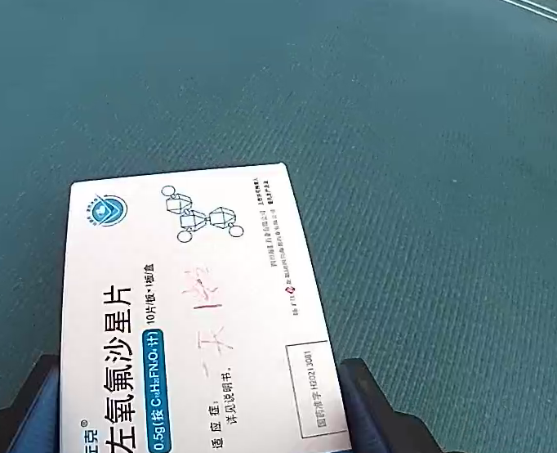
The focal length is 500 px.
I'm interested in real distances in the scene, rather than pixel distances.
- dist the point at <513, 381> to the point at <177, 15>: 0.225 metres
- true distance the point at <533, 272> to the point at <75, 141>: 0.175 metres
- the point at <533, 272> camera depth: 0.158 metres
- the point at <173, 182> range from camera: 0.135 metres
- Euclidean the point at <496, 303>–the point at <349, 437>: 0.077 metres
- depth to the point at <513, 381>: 0.134 metres
